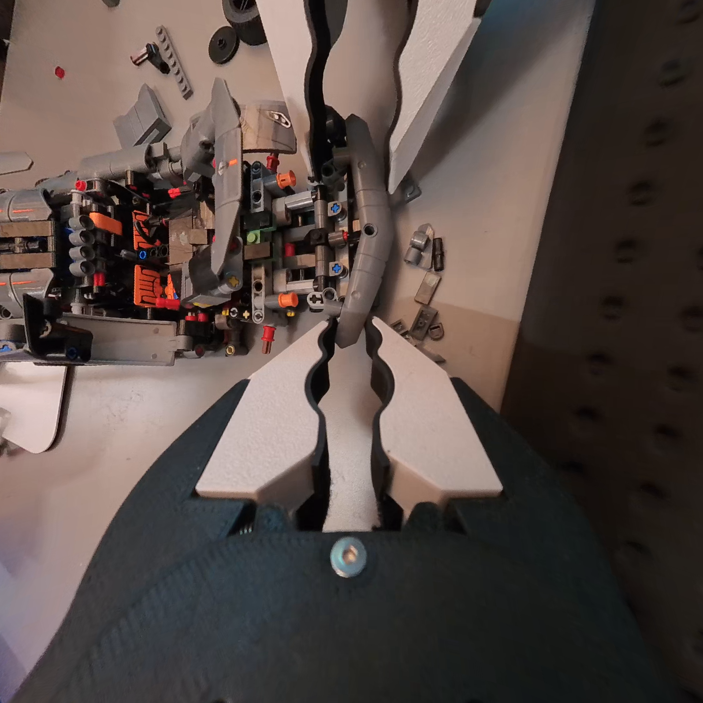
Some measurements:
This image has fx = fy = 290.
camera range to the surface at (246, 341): 19.1 centimetres
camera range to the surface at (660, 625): 10.4 centimetres
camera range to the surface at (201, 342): 16.9 centimetres
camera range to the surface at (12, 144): 28.7 centimetres
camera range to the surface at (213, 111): 11.8 centimetres
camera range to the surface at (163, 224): 16.8 centimetres
